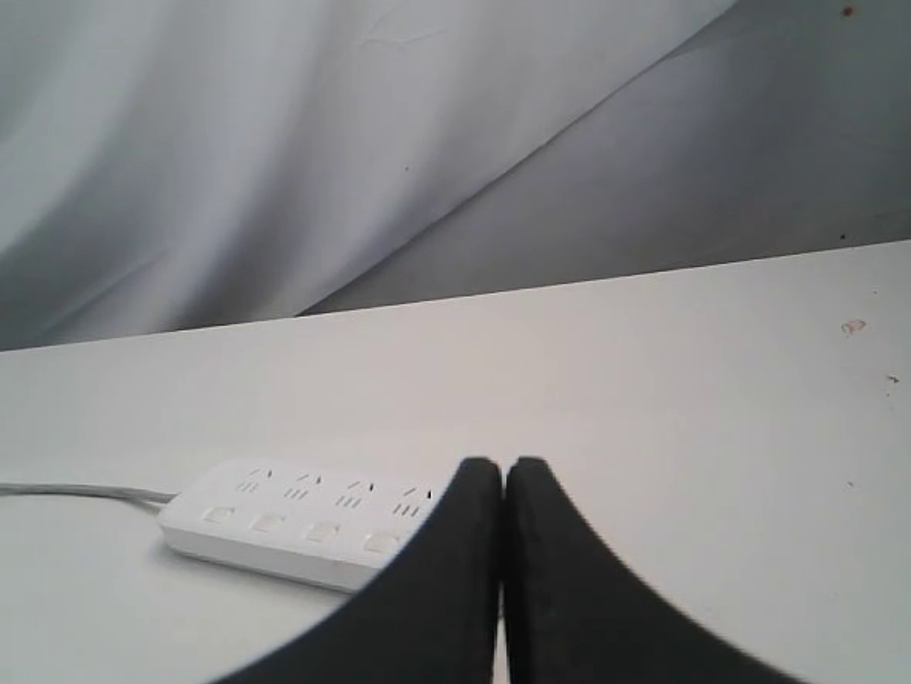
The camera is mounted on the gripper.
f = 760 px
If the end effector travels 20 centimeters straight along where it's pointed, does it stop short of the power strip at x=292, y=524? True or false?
true
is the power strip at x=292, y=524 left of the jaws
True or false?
true
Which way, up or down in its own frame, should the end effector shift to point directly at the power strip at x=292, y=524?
down
